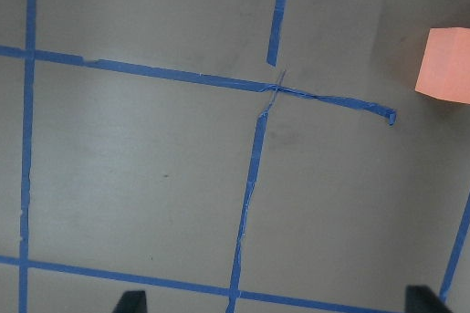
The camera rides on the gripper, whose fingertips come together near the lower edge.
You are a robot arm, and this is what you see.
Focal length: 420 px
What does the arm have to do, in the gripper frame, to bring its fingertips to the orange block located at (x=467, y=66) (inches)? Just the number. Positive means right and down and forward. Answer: (7.1, -4.1, 8.6)
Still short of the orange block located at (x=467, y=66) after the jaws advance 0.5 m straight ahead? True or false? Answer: false
